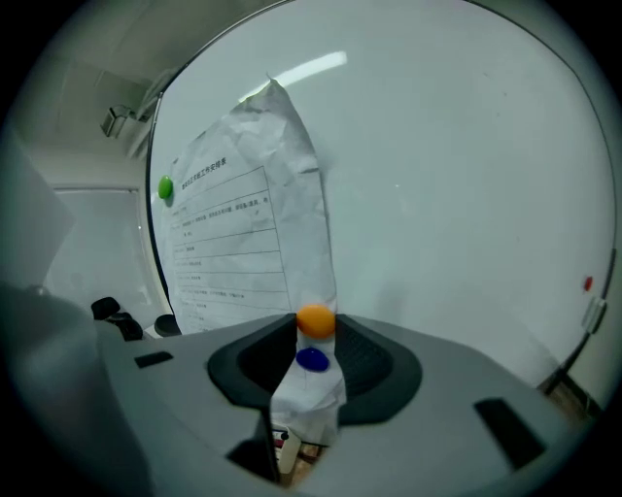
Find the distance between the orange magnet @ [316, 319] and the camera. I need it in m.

0.109

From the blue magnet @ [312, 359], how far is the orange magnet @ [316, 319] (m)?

0.039

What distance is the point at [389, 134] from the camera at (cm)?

6.9

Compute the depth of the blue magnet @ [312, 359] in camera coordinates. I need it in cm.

10.7

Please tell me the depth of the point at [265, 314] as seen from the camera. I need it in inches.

4.6

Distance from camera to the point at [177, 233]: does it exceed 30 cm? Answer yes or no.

No

